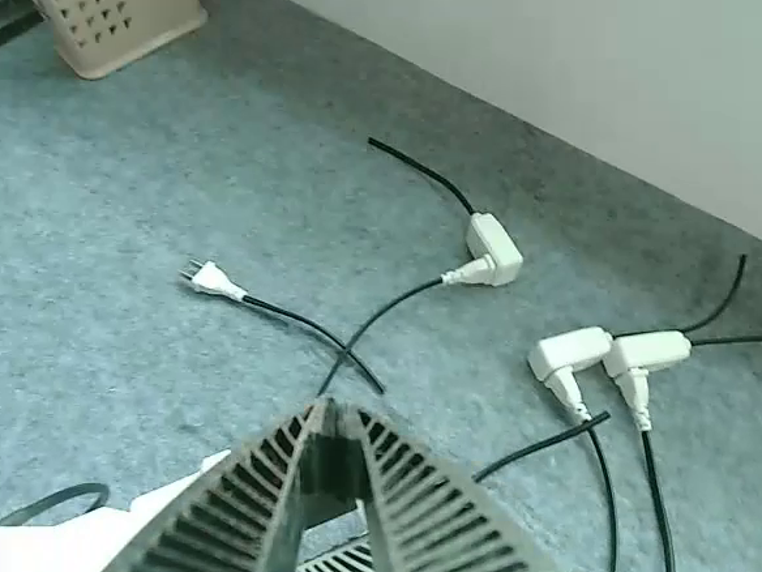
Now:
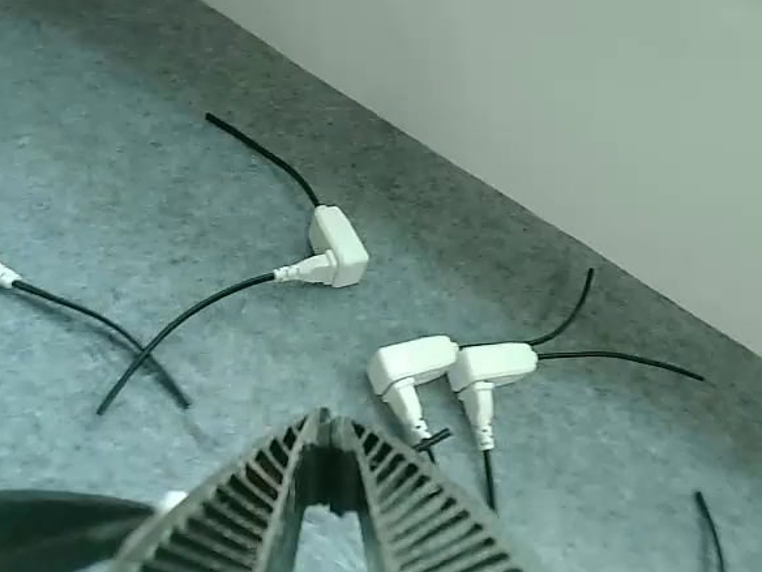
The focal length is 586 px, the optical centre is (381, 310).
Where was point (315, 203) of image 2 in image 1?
[469, 210]
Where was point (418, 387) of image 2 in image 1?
[576, 373]
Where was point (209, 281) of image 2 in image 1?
[388, 287]
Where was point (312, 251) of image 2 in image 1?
[471, 254]
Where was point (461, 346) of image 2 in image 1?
[614, 336]
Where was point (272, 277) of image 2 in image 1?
[440, 281]
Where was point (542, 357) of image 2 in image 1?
[696, 343]
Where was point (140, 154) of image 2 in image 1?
[321, 182]
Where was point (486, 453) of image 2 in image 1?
[644, 434]
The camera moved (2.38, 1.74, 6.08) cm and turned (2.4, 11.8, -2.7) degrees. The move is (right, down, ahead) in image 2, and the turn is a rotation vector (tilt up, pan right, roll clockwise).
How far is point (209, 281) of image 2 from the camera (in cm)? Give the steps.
Same point in image 1: (388, 287)
Lens distortion: small
Corrected for the turn = (388, 287) rotated by (-2.4, -11.8, 2.7) degrees = (266, 309)
Parallax in x = 266 - 209 = 57 px
Pixels from centre = 266 - 381 = -115 px
Depth = (focal length * move right - pixels from centre * move ahead) / parallax = (586 * 2.38 - (-115) * 6.08) / 57 = (1394.68 - (-699.2)) / 57 = 2093.88 / 57 = 36.7 cm
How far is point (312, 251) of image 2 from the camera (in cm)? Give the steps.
Same point in image 1: (471, 254)
Lens distortion: small
Corrected for the turn = (471, 254) rotated by (-2.4, -11.8, 2.7) degrees = (351, 281)
Parallax in x = 351 - 312 = 39 px
Pixels from centre = 351 - 381 = -30 px
Depth = (focal length * move right - pixels from centre * move ahead) / parallax = (586 * 2.38 - (-30) * 6.08) / 39 = (1394.68 - (-182.4)) / 39 = 1577.08 / 39 = 40.4 cm
